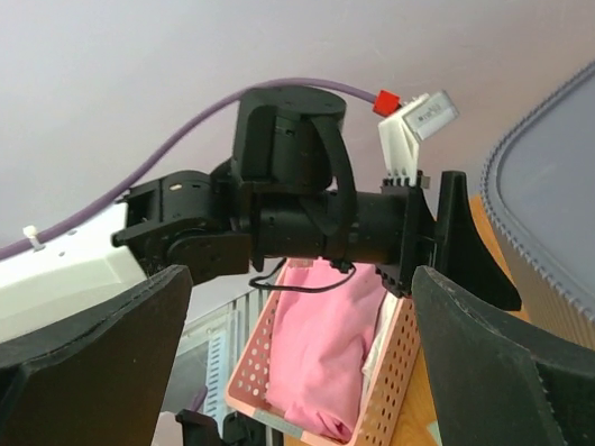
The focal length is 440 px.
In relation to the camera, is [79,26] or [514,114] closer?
[79,26]

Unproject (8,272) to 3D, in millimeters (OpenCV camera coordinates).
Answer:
(-188, 32, 291)

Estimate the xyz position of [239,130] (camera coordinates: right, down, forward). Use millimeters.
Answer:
(-36, -58, 279)

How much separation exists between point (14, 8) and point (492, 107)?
0.566m

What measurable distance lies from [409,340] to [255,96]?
1.165 ft

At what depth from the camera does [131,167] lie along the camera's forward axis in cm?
60.6

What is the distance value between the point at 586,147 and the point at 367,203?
13.4 centimetres

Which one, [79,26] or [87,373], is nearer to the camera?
[87,373]

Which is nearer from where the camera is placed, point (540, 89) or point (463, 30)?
point (463, 30)

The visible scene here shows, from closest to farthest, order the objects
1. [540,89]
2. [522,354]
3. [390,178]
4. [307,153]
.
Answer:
[522,354] < [307,153] < [390,178] < [540,89]

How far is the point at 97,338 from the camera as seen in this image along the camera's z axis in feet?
0.297

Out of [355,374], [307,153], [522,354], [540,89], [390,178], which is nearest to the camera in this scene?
[522,354]

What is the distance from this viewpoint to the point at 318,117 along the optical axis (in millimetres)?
269

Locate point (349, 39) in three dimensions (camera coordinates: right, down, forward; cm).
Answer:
(6.0, -20.9, 49.2)

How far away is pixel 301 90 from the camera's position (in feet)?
0.961

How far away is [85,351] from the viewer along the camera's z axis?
0.087 metres

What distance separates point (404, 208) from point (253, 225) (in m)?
0.105

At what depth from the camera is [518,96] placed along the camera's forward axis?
0.551m

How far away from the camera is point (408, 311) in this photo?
50.1 centimetres

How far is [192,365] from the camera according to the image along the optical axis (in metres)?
0.771

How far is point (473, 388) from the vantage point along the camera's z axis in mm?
93

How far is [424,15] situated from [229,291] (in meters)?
0.533

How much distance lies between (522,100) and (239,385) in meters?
0.526
